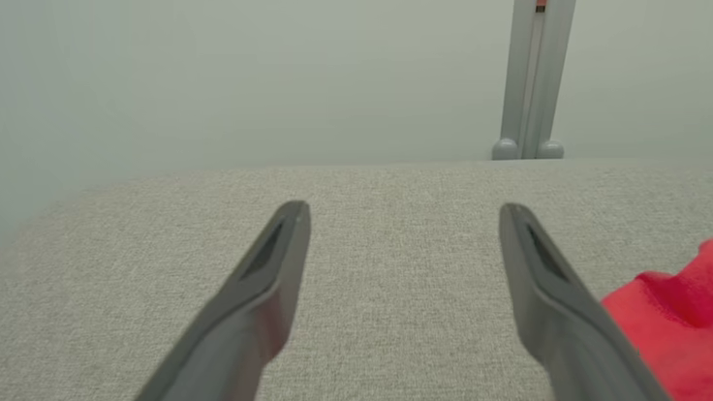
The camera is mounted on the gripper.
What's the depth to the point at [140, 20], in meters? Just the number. 0.656
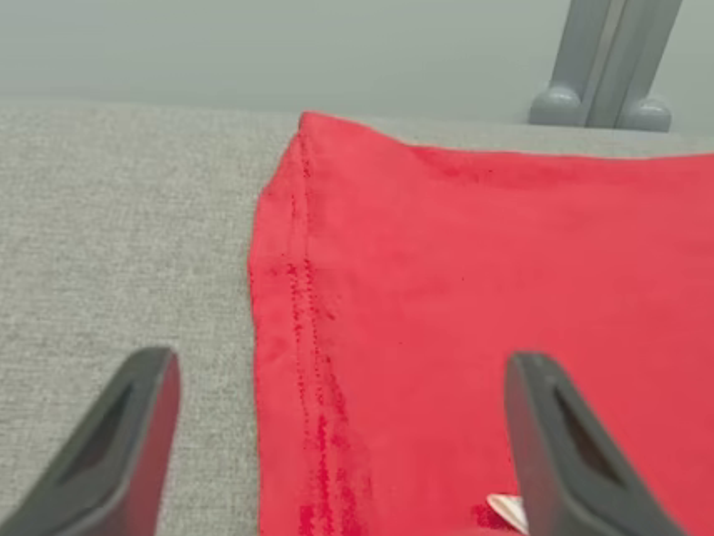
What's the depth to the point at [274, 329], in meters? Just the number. 0.218
